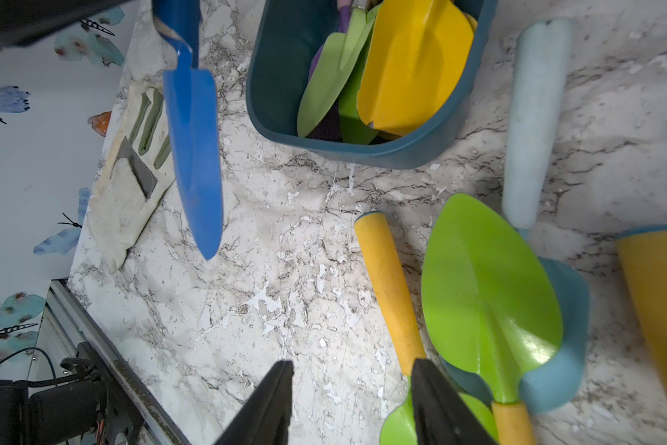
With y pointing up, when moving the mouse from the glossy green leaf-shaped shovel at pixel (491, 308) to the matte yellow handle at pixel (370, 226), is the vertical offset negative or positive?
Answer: positive
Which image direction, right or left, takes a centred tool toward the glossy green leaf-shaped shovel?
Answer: right
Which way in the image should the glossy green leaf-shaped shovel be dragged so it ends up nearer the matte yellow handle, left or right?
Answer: left
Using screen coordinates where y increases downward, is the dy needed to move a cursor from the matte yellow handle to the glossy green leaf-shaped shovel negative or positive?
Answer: positive
